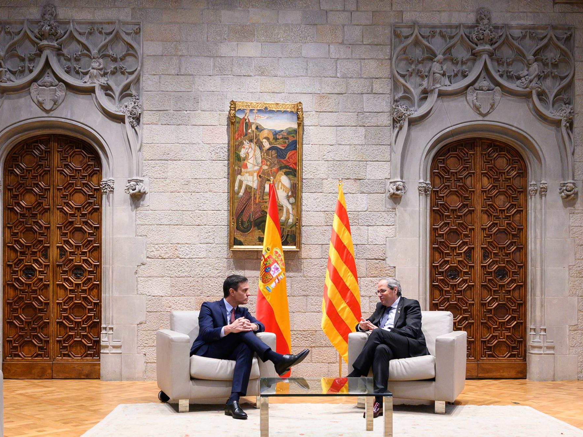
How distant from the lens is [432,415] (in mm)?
4994

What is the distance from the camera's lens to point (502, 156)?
23.5ft

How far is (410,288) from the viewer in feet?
22.6

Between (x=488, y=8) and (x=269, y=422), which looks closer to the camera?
(x=269, y=422)

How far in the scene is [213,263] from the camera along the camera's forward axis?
268 inches

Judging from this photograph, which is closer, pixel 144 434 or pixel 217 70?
pixel 144 434

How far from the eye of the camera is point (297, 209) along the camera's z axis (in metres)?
6.85

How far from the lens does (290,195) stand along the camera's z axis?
687cm

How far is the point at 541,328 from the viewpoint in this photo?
6936 millimetres

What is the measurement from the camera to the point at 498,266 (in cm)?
709

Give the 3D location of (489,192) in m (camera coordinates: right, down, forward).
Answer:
(2.27, -0.30, 7.10)

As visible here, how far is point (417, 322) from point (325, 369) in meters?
1.87

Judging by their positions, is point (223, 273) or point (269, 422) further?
point (223, 273)

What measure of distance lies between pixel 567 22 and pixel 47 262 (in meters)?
6.54

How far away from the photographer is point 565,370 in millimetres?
6935

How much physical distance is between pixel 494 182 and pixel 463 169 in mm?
390

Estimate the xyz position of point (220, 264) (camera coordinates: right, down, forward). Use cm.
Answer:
(-79, 51, 681)

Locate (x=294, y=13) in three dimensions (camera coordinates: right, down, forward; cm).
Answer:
(3, -234, 699)

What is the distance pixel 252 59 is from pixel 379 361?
3.73 metres

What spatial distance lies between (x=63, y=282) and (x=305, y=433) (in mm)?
3760

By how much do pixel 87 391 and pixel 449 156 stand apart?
470cm
